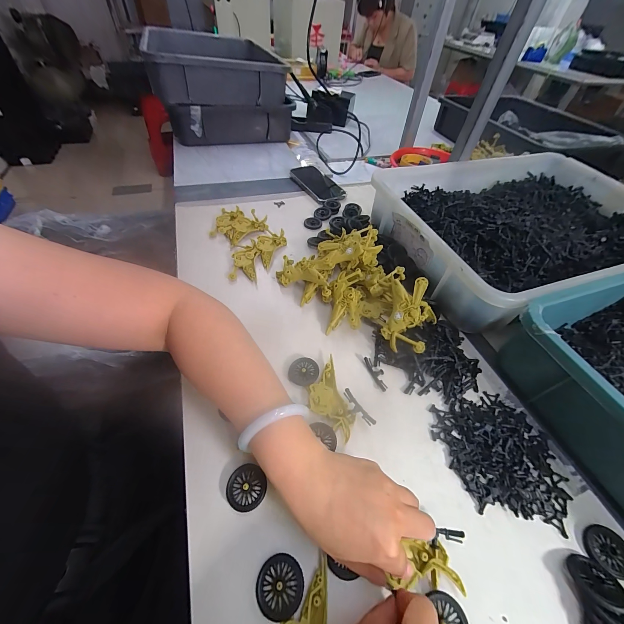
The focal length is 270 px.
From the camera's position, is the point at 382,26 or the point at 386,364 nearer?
the point at 386,364

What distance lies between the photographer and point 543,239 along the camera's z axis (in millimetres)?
446

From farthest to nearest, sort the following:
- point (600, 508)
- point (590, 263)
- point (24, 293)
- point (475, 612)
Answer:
point (590, 263) → point (600, 508) → point (475, 612) → point (24, 293)

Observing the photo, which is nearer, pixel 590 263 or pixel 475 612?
pixel 475 612

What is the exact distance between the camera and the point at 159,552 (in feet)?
0.989

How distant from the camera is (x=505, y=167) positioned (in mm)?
584

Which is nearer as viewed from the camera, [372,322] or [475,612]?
[475,612]

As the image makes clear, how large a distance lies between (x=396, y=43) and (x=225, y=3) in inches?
37.67

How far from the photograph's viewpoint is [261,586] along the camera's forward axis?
0.719 feet

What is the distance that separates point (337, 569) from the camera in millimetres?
228

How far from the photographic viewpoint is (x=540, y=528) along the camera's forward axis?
0.257m

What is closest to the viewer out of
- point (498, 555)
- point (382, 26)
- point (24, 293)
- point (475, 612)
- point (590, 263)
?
point (24, 293)

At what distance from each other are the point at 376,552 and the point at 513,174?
2.436 feet

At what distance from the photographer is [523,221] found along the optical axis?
0.473 metres

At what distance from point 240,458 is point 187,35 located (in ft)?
4.162

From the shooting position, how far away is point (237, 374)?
0.241m

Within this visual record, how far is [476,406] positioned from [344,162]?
712 millimetres

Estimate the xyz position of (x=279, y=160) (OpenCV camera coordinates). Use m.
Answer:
(-0.092, -0.425, 0.752)

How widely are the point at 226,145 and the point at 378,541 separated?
90.8 cm

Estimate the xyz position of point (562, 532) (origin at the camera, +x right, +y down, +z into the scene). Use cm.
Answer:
(23.9, 21.1, 25.7)

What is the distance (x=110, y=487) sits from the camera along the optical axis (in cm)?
31.6

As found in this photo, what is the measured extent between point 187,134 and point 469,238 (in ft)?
2.481

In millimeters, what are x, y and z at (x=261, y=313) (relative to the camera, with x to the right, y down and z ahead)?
(-78, 3, 409)
